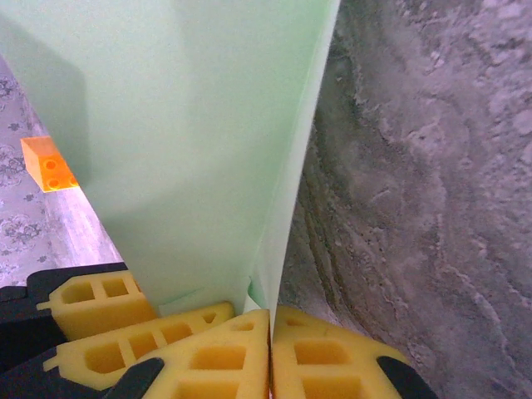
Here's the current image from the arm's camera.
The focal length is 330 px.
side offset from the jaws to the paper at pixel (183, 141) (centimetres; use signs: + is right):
-2.3
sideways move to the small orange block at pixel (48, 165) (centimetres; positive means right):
-18.1
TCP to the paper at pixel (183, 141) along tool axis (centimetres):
1.3
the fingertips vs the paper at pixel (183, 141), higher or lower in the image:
lower
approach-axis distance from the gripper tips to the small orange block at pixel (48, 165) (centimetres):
18.4
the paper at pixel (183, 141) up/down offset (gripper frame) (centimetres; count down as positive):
-5.0
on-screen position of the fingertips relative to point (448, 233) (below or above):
below
